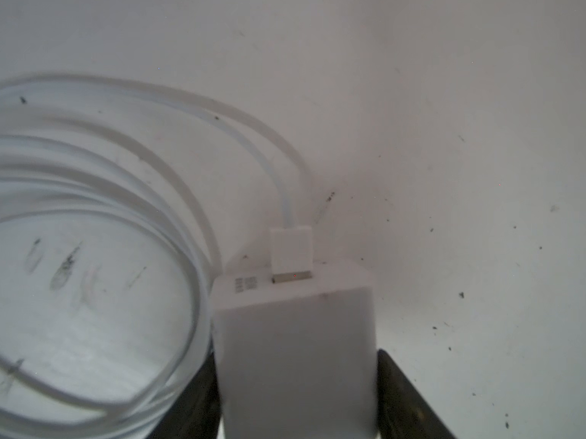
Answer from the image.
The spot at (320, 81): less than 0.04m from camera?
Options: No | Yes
No
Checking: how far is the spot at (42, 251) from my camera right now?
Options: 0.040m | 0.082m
0.082m
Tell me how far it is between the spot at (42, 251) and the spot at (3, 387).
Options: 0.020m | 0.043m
0.043m
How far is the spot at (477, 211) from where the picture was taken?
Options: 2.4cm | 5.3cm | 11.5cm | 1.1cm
11.5cm
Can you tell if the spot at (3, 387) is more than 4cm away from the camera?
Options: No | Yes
Yes
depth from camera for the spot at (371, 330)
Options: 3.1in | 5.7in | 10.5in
3.1in
